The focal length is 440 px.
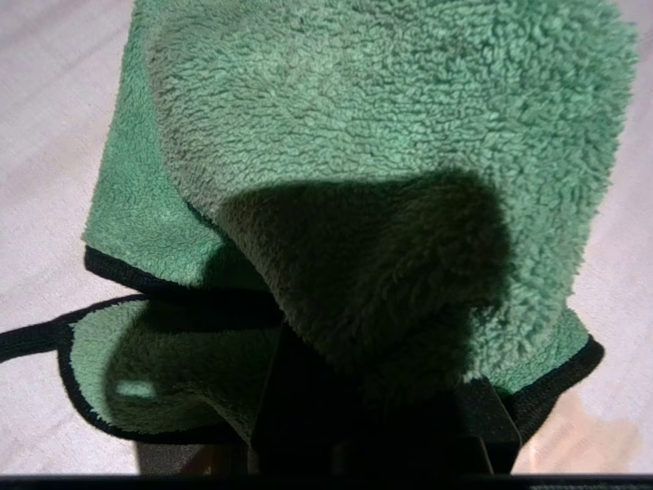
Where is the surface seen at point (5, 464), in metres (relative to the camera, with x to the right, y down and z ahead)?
(-0.100, 0.069, 0.135)

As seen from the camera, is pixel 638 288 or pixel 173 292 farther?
pixel 638 288

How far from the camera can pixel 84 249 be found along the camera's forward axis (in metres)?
0.145

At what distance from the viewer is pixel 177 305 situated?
131 millimetres

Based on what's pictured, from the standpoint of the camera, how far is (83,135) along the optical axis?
151mm

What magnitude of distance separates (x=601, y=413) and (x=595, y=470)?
2.2 cm

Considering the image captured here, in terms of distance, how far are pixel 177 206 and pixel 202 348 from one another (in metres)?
0.041

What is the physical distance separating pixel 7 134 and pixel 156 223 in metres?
0.071

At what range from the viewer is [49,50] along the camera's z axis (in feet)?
0.506

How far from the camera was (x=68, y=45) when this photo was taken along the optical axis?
15.5cm

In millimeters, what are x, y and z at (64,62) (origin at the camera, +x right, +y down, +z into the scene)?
(-93, -65, 154)

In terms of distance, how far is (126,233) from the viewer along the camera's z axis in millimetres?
128

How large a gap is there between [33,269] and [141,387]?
60mm

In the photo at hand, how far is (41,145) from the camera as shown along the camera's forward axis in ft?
0.489

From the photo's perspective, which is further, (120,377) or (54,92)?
(54,92)

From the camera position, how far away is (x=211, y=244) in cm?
12.7

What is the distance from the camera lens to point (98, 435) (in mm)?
138

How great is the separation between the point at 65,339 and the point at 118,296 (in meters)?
0.020

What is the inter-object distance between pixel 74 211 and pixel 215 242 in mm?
57

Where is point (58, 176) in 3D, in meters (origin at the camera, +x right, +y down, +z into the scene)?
(-0.092, -0.023, 0.148)

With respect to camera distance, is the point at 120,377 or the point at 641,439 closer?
the point at 120,377
